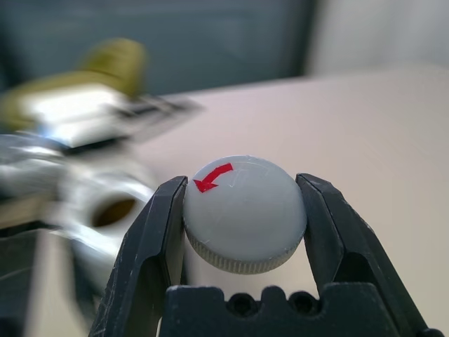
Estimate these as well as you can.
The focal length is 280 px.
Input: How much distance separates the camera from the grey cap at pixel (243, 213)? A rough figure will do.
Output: around 4 in
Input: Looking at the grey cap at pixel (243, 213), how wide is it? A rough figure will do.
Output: around 2 in
